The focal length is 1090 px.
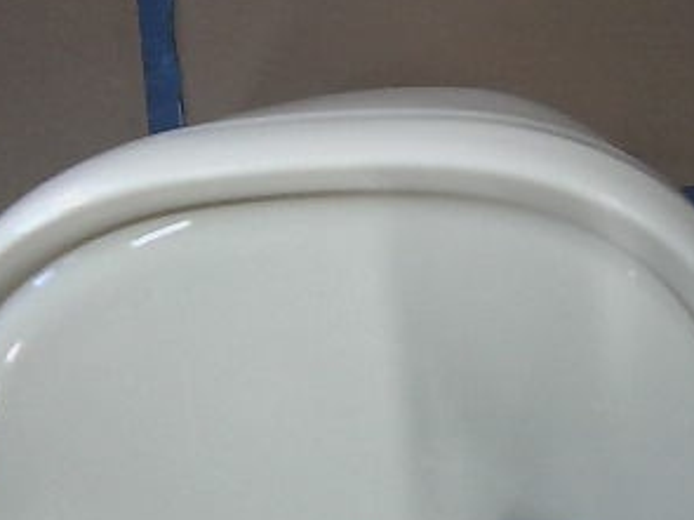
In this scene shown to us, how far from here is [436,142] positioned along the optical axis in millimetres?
136

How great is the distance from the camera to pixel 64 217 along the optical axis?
5.62 inches

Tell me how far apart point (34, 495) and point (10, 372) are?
18mm

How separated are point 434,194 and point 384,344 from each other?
0.022 meters

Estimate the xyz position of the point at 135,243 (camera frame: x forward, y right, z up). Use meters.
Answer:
(0.145, -0.027, 0.002)

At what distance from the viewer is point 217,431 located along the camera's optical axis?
152 millimetres

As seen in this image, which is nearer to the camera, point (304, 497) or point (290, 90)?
point (304, 497)

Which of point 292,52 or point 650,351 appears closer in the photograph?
point 650,351

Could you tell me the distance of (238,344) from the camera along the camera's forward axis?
0.147 meters

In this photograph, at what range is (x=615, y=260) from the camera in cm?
13.7

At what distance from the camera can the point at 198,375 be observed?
0.490 ft

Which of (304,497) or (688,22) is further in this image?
(688,22)

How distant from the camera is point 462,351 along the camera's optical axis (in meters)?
0.144

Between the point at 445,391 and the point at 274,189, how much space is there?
3.5 centimetres

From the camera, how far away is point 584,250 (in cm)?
13.8

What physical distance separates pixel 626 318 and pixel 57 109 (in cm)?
18.4

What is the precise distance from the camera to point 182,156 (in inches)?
5.50

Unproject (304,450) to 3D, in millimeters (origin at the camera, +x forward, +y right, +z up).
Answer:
(151, -6, -26)

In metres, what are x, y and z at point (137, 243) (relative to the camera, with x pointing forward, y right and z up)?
(0.145, -0.027, 0.002)

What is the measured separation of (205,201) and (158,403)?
0.096ft

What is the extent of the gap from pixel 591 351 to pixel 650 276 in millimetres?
13
